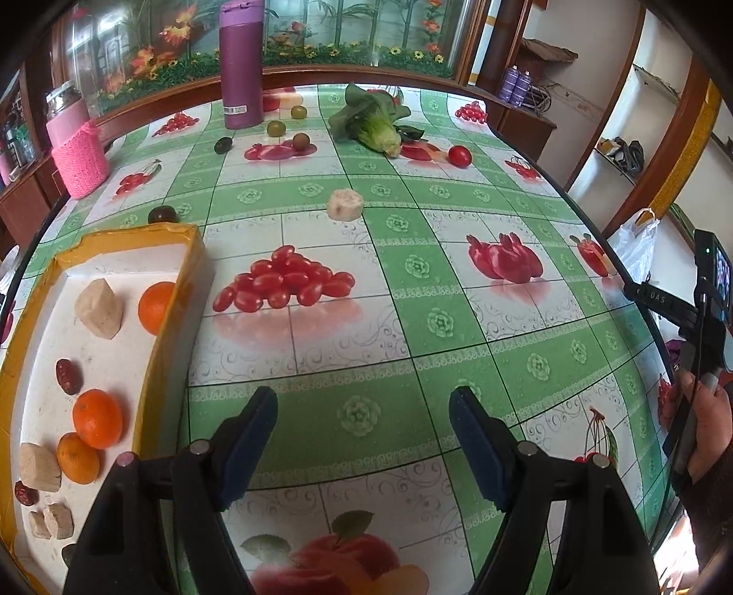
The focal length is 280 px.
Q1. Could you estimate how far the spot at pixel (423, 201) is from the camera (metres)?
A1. 0.259 metres

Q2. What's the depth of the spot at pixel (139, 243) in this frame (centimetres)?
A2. 14.8 centimetres

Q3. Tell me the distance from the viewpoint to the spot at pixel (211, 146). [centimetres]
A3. 29.1 centimetres

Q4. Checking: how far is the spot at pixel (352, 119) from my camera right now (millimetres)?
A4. 283 millimetres

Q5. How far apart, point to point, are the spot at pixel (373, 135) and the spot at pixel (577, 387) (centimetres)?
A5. 33.5 centimetres

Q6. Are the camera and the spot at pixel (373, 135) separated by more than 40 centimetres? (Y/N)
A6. N

